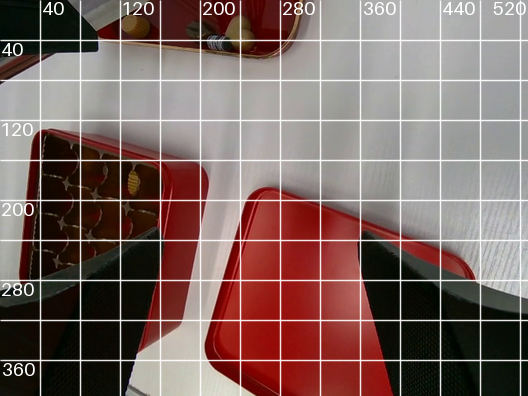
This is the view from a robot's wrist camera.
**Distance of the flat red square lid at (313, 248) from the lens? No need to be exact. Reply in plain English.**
Looking through the camera, the flat red square lid at (313, 248) is about 11 inches away.

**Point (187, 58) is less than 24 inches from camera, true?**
Yes

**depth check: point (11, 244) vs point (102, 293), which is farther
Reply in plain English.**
When point (11, 244) and point (102, 293) are compared by camera distance, the farther is point (11, 244).

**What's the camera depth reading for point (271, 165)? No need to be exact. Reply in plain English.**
From the lens, point (271, 165) is about 11 inches away.

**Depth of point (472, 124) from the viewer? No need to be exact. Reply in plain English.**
From the viewpoint of this photo, point (472, 124) is 9 inches away.

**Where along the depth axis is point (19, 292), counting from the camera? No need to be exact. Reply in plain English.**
Point (19, 292) appears at a camera distance of 3 inches.

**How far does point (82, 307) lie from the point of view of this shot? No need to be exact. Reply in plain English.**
Relative to the camera, point (82, 307) sits at a depth of 3 inches.

